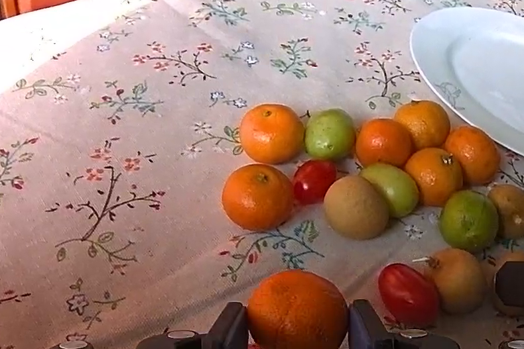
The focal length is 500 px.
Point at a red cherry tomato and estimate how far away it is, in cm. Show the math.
Position in the image: (409, 297)
Edge pixels: (379, 274), (435, 318)
Size in pixels = √((435 − 379)² + (318 − 274)²) = 71 px
Real size ≈ 3.0 cm
Depth = focal length × real size / size in pixels = 500 × 3.0 / 71 = 21.1 cm
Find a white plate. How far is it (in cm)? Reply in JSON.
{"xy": [513, 75], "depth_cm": 35.4}
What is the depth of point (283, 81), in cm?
31.2
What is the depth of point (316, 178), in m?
0.236
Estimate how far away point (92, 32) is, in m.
0.325
